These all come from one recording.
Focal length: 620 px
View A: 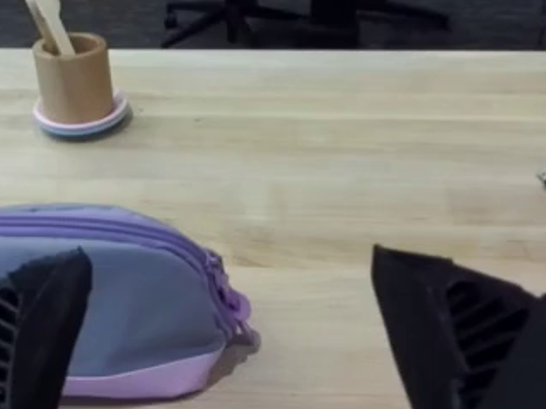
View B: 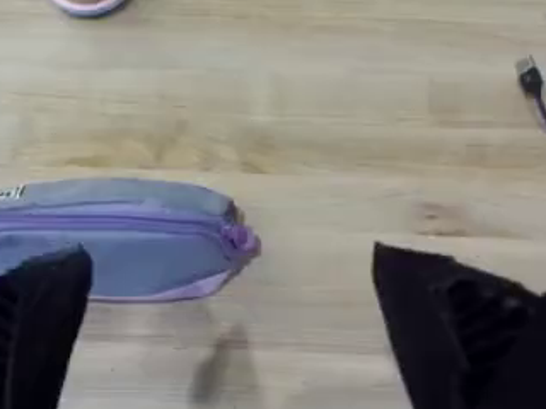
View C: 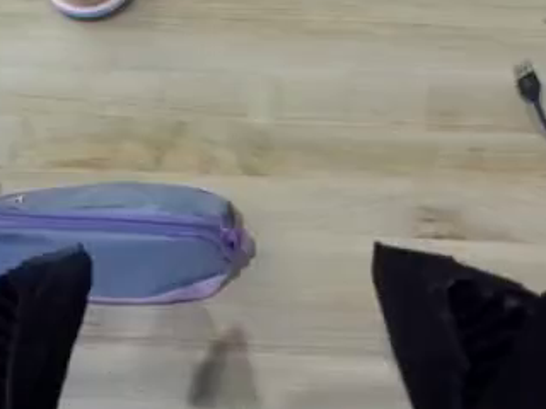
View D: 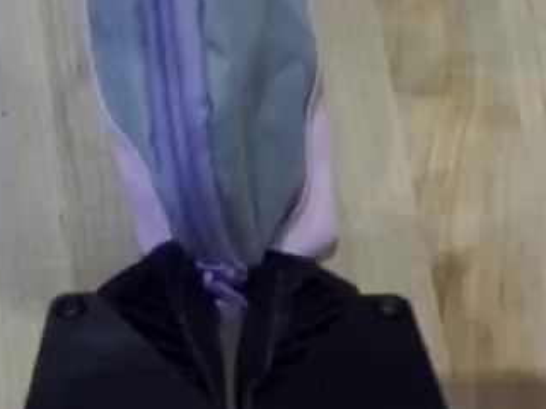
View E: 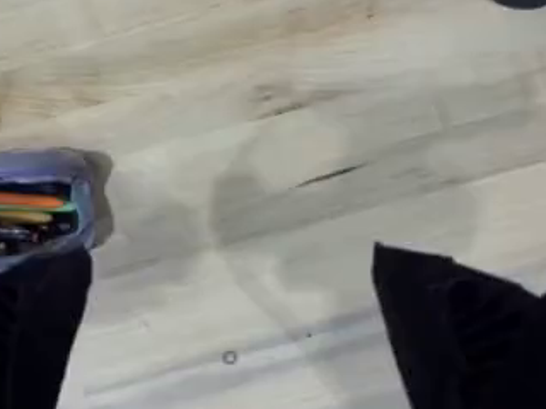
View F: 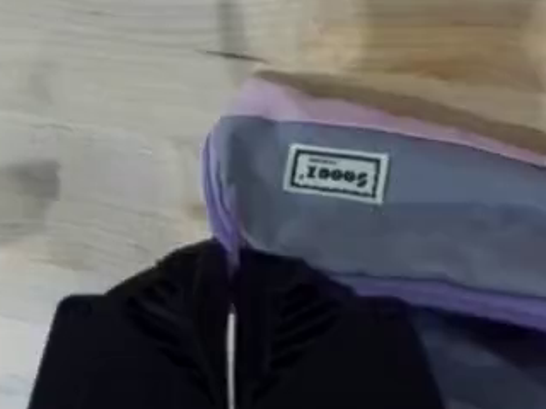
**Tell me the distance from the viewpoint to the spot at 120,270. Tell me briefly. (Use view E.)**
The depth of the spot at 120,270 is 49.6 cm.

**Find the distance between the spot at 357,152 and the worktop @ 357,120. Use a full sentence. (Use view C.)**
The real-world distance between the spot at 357,152 and the worktop @ 357,120 is approximately 2.9 cm.

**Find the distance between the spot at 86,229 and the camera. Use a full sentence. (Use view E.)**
Seen from the camera, the spot at 86,229 lies at a depth of 45.5 cm.

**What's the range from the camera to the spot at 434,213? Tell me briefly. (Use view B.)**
The depth at the spot at 434,213 is 48.8 cm.

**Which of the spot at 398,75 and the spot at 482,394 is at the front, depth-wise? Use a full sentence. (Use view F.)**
Comparing the spot at 398,75 with the spot at 482,394, the nearer to the camera is the spot at 482,394.

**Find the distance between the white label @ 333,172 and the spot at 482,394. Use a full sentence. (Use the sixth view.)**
distance from the white label @ 333,172 to the spot at 482,394 is roughly 10.4 cm

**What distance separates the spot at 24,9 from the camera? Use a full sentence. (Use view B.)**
The distance between the camera and the spot at 24,9 comes out to 53.7 cm.

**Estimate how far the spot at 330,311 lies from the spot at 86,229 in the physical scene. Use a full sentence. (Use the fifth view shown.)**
The vector from the spot at 86,229 to the spot at 330,311 has a length of 20.2 cm.

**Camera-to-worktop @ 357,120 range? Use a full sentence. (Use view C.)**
In camera coordinates, the worktop @ 357,120 has a depth of 51.4 cm.

